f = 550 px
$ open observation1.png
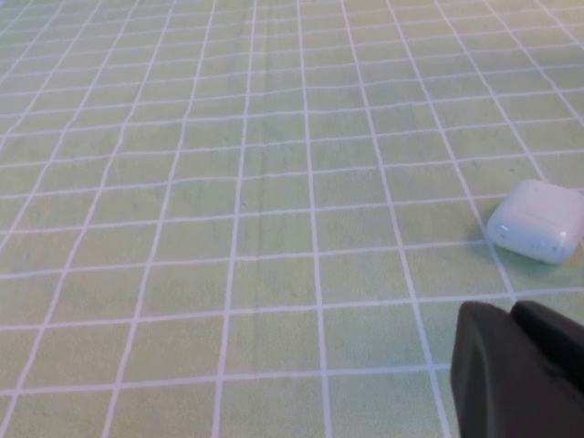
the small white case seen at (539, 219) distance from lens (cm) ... 28.9
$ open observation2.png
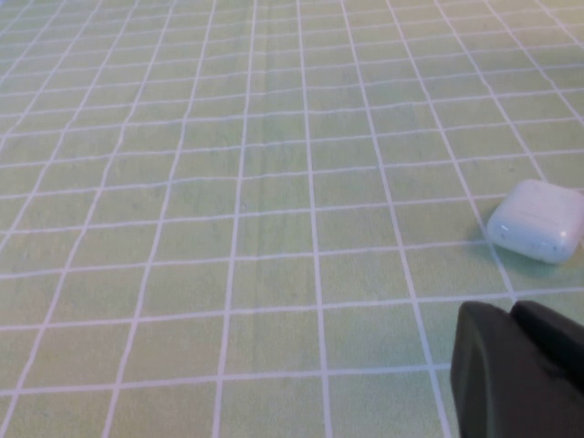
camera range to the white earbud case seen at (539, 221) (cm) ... 28.8
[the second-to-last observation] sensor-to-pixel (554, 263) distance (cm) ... 28.8
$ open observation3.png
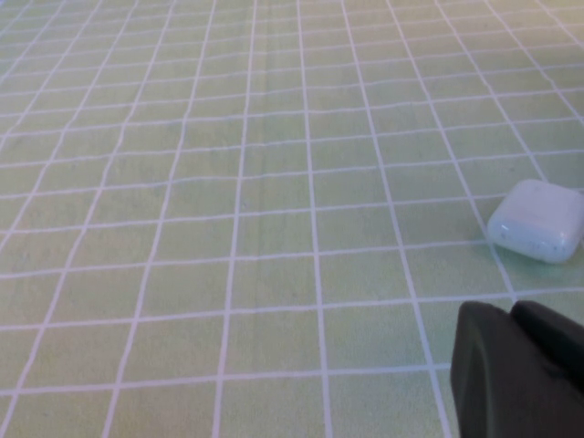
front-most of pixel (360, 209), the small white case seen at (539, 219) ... small white case seen at (539, 219)
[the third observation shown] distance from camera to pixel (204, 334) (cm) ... 27.9
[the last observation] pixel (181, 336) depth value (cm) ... 27.9
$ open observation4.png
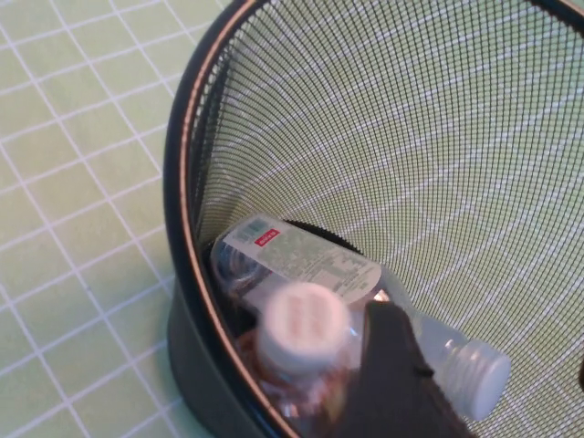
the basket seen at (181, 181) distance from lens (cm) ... 15.6
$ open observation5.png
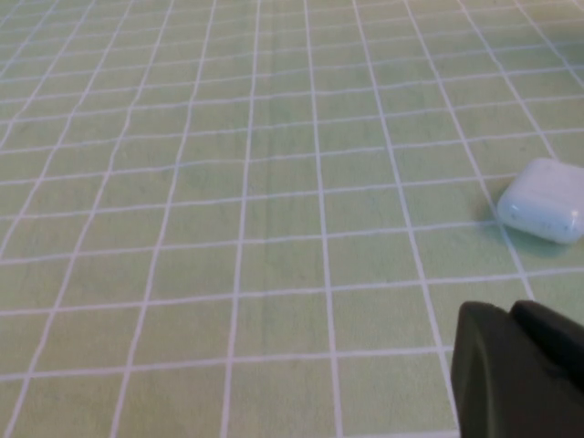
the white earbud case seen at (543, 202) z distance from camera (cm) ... 28.5
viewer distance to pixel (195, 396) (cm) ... 24.9
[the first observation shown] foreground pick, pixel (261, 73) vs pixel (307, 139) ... pixel (307, 139)
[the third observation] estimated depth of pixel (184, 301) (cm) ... 29.7
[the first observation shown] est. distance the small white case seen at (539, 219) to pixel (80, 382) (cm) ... 24.4
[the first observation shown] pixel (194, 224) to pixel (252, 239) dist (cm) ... 4.1
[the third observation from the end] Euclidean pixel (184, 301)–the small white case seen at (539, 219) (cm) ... 19.1
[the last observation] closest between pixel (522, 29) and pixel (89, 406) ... pixel (89, 406)
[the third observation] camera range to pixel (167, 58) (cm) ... 53.4
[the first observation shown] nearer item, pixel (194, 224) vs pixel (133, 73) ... pixel (194, 224)
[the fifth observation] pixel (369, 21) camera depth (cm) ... 51.3
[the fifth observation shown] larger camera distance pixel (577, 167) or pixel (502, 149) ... pixel (502, 149)
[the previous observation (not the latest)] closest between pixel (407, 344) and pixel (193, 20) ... pixel (407, 344)
